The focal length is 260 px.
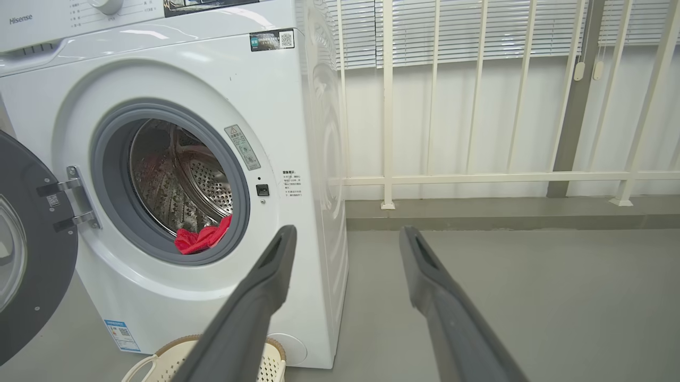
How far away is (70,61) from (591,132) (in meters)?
1.75

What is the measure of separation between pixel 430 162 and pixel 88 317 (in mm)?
1455

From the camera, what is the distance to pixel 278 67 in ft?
1.25

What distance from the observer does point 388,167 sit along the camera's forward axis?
1.23 metres

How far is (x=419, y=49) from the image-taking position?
3.732ft

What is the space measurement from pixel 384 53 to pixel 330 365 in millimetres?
1121

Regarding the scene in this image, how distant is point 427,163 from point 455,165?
14.3 cm

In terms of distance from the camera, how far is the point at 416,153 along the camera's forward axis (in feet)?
4.21

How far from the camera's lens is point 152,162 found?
66.7 cm

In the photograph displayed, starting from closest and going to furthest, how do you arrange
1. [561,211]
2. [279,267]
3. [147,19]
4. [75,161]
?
[279,267] < [147,19] < [75,161] < [561,211]

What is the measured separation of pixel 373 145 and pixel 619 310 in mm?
1004

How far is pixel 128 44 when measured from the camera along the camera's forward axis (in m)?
0.40

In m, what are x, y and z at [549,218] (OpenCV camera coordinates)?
(0.900, 0.124, 1.081)

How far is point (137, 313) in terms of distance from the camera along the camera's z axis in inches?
23.00

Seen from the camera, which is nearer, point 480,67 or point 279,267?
point 279,267

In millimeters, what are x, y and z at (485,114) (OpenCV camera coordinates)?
(683, -350, 1195)

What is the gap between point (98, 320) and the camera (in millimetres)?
796

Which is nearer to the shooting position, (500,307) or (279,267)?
(279,267)

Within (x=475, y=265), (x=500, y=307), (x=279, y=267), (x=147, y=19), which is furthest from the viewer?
(x=475, y=265)

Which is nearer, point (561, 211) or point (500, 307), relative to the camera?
point (500, 307)

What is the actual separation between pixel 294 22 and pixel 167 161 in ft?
1.97

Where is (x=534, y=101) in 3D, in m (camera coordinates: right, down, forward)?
(0.889, -0.402, 1.153)

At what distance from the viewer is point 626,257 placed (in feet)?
2.79
